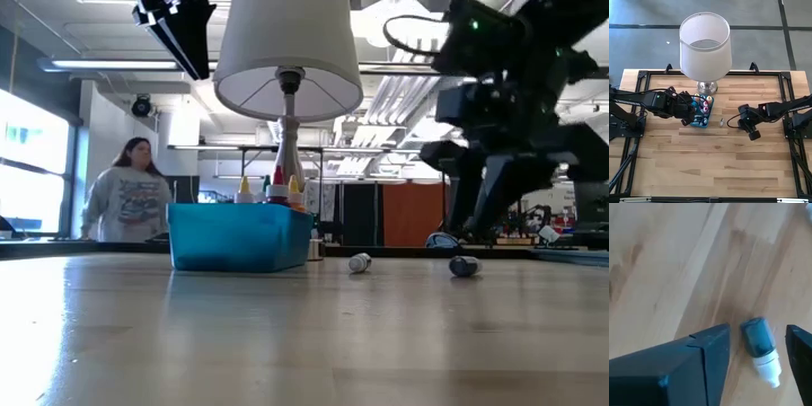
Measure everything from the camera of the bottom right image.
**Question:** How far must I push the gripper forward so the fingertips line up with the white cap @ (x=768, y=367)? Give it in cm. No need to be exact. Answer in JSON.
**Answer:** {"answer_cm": 2}

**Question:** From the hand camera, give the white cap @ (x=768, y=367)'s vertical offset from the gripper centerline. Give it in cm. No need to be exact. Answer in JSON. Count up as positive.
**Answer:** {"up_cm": -4}

